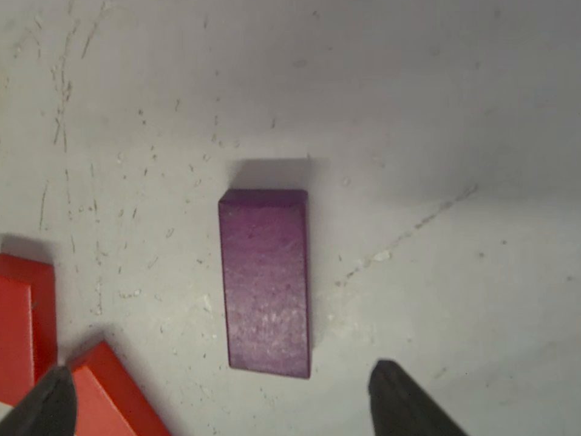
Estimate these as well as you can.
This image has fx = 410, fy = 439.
In the actual world, the dark purple block located at (265, 283) is how far from pixel (64, 130)?
(A) 3.8 inches (B) 2.1 inches (C) 12.1 inches (D) 6.7 inches
Answer:
(A) 3.8 inches
In the actual world, pixel (93, 111) is how far from pixel (231, 64)?
(A) 1.2 inches (B) 0.7 inches (C) 4.1 inches (D) 2.2 inches
Answer:
(D) 2.2 inches
the depth at the dark purple block located at (265, 283)?
(A) 5.6 inches (B) 1.6 inches (C) 3.0 inches
Answer:
(A) 5.6 inches
is pixel (231, 64) closer than 9 inches to the camera
(A) Yes (B) No
Answer:
(A) Yes
What depth would a depth sensor at the camera report for pixel (93, 111)?
(A) 5.6 inches (B) 2.8 inches (C) 1.3 inches
Answer:
(A) 5.6 inches
Along the viewing direction, how far away is pixel (503, 101)?
(A) 5.1 inches (B) 1.1 inches (C) 0.5 inches (D) 2.4 inches
Answer:
(A) 5.1 inches
